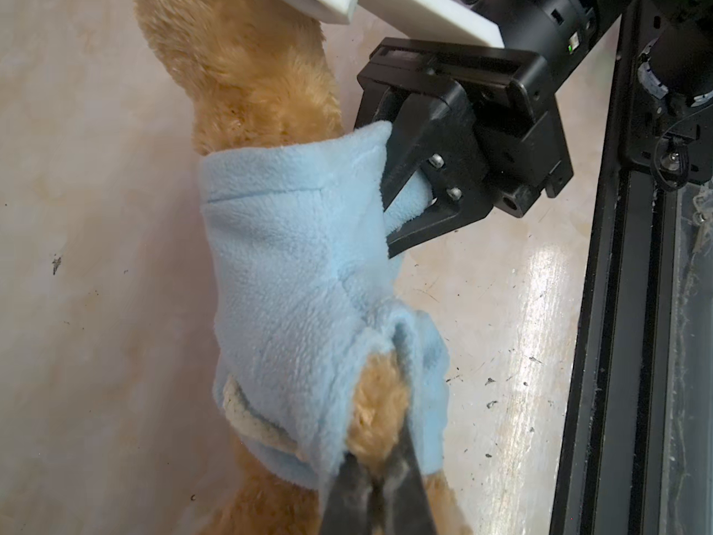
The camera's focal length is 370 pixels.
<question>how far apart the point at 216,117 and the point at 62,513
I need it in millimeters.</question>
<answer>284</answer>
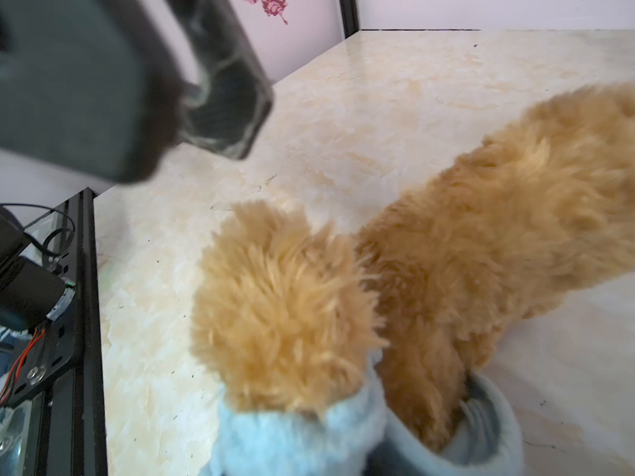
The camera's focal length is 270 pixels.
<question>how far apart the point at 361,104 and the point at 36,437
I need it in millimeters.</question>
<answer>512</answer>
